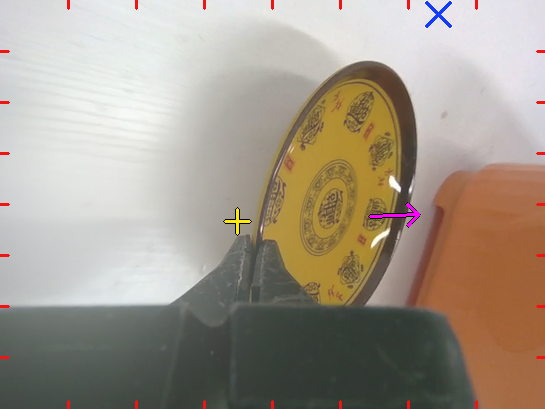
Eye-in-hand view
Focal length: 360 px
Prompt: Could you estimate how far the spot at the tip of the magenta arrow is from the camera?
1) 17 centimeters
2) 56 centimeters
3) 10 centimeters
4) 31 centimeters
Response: 4

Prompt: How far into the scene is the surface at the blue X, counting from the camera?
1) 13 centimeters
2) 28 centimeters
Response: 2

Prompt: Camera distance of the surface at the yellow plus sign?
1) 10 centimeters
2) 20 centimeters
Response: 2

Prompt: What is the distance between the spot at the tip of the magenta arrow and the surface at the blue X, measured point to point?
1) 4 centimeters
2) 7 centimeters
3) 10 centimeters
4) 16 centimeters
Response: 4

